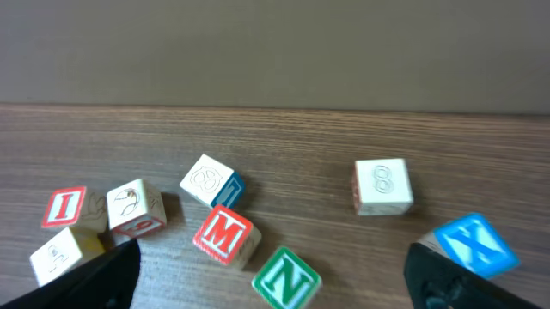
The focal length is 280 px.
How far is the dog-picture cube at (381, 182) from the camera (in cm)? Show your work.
Actual span ≈ 3.7 cm
Opposite edges: (381, 160), (383, 215)
Apparent span = √((383 − 381)² + (215 − 160)²) = 55 px
Distance = focal length × actual span / apparent span = 280 × 3.7 / 55 = 18.8 cm
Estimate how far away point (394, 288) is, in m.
0.172
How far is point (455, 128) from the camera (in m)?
0.219
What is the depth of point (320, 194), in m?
0.210
